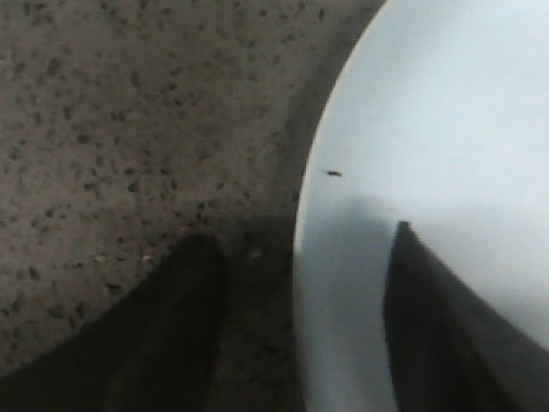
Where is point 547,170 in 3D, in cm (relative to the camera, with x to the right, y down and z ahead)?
(6.8, -0.9, 14.5)

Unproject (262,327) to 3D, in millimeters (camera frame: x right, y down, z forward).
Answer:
(-2, 27, 137)

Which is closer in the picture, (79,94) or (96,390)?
(96,390)

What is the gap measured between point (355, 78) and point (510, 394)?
0.076m

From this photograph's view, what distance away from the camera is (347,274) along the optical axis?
0.133 m

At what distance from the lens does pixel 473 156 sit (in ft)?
0.465

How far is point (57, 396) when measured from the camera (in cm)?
7.3

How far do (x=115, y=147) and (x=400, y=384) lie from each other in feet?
0.257

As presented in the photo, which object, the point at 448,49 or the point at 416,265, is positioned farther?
the point at 448,49

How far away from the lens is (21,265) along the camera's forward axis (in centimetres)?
13.2

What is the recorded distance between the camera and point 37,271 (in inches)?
5.22

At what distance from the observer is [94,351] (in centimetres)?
8.3

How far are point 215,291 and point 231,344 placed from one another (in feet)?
0.065

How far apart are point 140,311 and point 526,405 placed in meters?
0.054

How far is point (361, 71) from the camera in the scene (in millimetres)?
129

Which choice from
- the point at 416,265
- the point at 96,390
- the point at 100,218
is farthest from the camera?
the point at 100,218

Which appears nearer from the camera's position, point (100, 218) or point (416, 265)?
point (416, 265)

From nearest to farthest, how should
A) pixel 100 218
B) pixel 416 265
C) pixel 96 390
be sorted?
1. pixel 96 390
2. pixel 416 265
3. pixel 100 218

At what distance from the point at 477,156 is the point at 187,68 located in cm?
7.3

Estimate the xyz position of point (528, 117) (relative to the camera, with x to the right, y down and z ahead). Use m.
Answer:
(0.063, -0.022, 0.144)

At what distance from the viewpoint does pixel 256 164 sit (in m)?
0.139

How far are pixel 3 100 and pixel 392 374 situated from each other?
0.102m

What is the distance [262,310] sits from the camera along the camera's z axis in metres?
0.137
